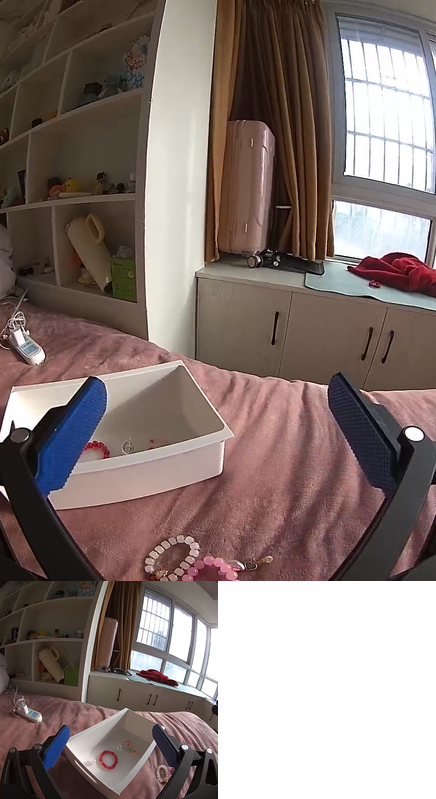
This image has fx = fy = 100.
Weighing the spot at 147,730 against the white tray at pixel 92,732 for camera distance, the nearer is the white tray at pixel 92,732.
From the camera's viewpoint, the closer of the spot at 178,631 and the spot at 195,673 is the spot at 178,631.
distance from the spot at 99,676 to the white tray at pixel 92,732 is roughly 73 centimeters
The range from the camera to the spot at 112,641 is 105 centimeters.
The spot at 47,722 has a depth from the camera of 38 centimeters.
